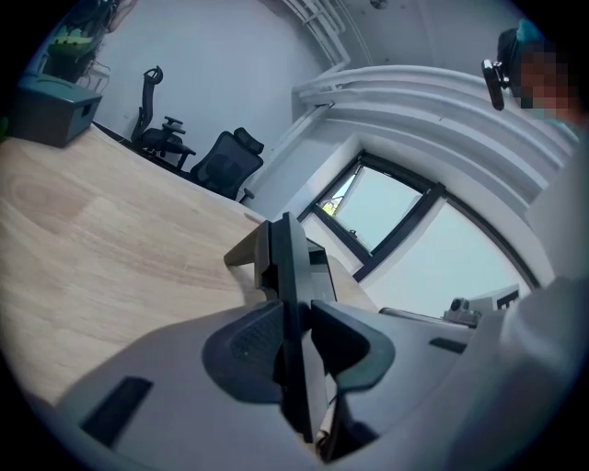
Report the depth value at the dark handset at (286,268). 106 mm
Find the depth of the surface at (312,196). 1456 mm
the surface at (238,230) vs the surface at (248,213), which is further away The surface at (248,213)
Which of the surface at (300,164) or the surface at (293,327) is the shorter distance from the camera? The surface at (293,327)
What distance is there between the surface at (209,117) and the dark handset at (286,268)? 2110 mm
